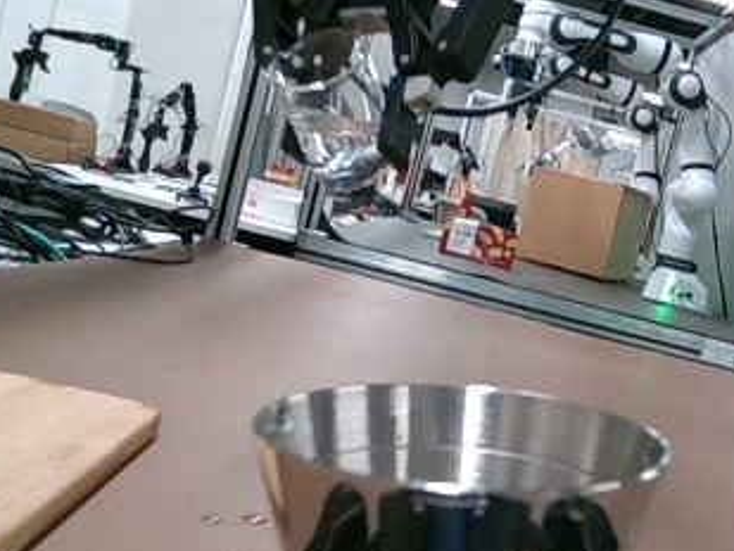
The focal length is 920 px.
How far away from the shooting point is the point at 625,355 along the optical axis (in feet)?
4.557

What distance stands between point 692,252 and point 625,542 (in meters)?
2.832

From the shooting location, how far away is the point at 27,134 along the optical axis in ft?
9.181

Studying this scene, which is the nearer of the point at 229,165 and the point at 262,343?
the point at 262,343

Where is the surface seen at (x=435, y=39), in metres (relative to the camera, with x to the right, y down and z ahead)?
(0.034, -0.114, 0.442)

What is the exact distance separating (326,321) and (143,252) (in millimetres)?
328

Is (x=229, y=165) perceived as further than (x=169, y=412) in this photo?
Yes

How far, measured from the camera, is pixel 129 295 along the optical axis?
0.971 meters

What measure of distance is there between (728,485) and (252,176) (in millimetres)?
1060

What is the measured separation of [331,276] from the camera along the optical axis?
1474mm

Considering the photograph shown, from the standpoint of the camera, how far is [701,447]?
2.780ft

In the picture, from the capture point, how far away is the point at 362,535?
0.285 ft

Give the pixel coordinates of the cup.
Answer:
(333, 105)

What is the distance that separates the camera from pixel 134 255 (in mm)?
1217

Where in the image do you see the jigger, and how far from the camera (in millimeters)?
[459,464], 117 millimeters

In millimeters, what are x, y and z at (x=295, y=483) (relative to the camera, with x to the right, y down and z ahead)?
(-7, 20, 92)

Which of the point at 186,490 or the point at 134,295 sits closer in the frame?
the point at 186,490

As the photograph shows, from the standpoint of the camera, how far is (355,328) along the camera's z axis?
108.2 cm

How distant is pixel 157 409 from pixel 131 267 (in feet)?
1.995
